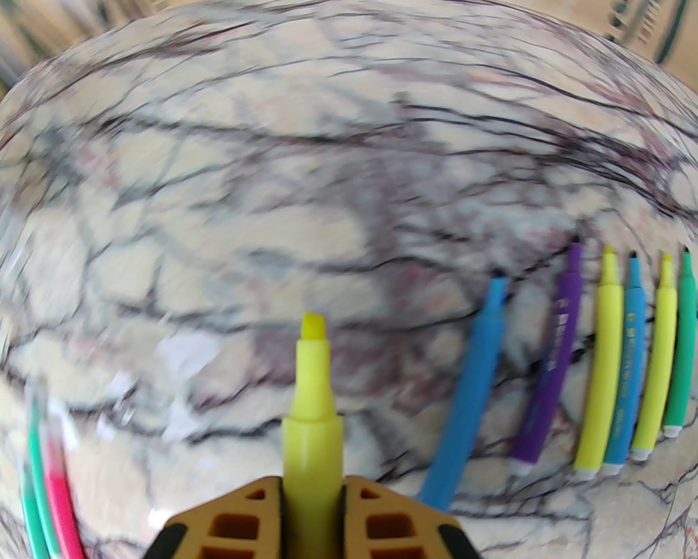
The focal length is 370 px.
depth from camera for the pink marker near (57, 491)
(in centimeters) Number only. 15.4
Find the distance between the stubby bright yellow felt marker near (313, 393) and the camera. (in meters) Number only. 0.086
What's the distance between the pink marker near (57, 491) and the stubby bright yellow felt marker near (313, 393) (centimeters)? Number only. 20.4
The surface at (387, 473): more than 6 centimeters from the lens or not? yes
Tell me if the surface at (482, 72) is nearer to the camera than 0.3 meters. yes
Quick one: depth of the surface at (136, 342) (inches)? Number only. 7.3
